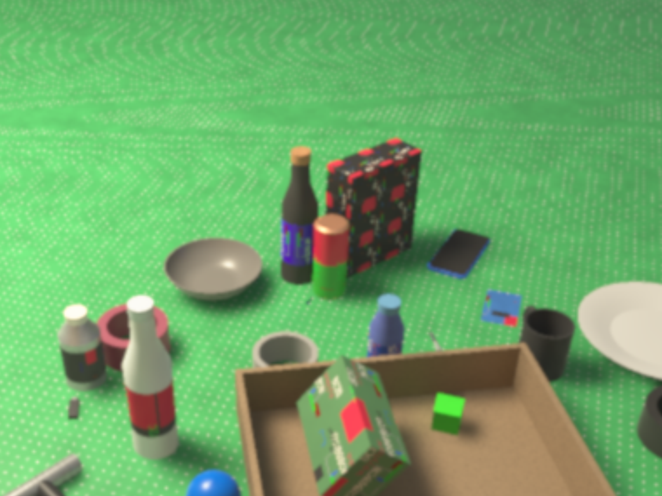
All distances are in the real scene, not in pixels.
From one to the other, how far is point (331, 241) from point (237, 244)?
0.664 ft

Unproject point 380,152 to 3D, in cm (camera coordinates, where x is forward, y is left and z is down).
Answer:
(143.5, -7.9, -15.4)

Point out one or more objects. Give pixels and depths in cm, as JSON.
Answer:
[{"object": "bottle", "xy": [82, 350], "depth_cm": 116.8}]

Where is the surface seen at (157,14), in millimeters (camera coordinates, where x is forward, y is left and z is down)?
(2558, 509, -684)

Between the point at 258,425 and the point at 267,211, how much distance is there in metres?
0.57

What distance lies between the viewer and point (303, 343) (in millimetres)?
1252

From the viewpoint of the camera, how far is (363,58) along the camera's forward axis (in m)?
2.30

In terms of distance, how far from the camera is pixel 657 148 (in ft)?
6.24

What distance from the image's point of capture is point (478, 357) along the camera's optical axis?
3.965ft

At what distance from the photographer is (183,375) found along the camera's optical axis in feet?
4.09

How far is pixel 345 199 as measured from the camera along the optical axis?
1.39 m

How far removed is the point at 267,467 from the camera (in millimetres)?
1101

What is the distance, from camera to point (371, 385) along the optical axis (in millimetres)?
1108

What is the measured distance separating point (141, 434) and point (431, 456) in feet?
1.22
